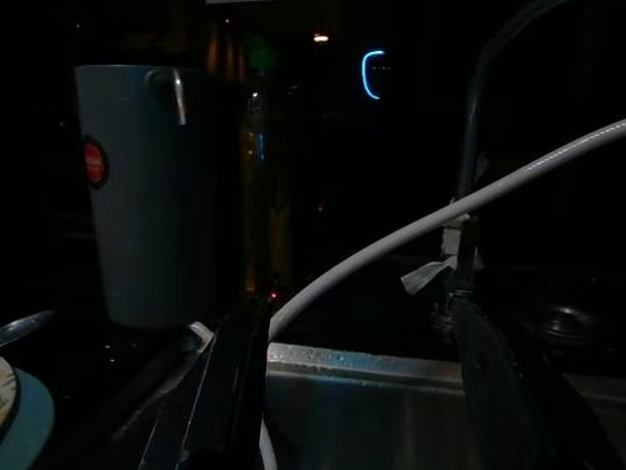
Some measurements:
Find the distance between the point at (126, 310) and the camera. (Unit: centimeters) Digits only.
46.3
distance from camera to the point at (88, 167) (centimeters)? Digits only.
43.8
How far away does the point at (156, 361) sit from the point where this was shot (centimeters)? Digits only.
43.8
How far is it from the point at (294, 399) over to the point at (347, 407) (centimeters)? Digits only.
5.1
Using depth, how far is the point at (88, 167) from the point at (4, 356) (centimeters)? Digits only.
17.7
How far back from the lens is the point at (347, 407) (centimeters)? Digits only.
44.0
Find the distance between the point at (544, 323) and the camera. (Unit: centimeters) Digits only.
44.7
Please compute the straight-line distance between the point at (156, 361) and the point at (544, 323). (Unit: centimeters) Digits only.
36.8
